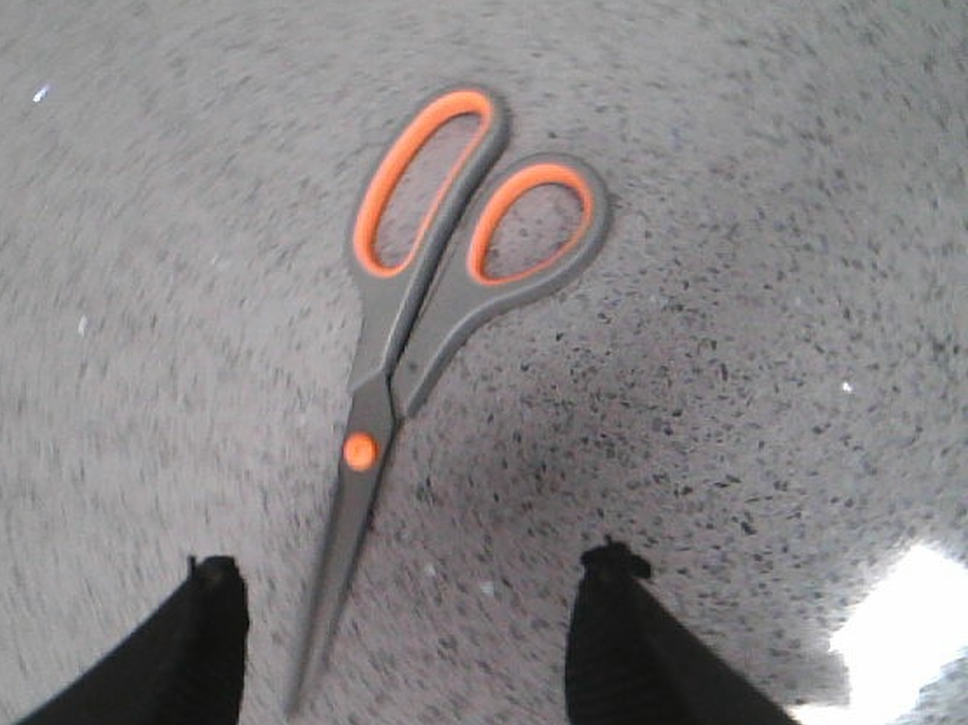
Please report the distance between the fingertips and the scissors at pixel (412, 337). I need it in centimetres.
16.0 cm
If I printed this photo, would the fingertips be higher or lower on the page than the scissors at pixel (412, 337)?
lower
